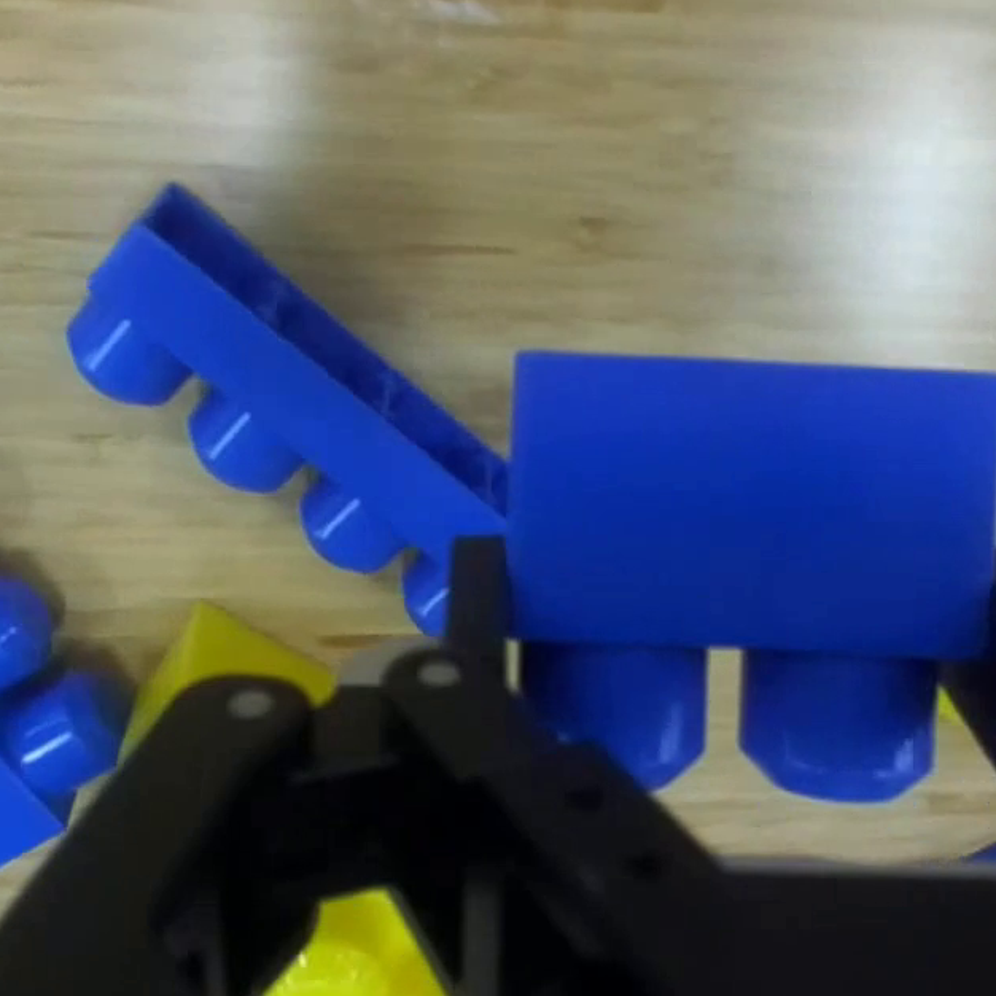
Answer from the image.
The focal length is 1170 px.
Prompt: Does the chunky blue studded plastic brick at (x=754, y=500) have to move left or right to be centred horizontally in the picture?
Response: Left

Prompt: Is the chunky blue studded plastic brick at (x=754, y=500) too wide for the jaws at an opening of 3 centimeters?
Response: Yes

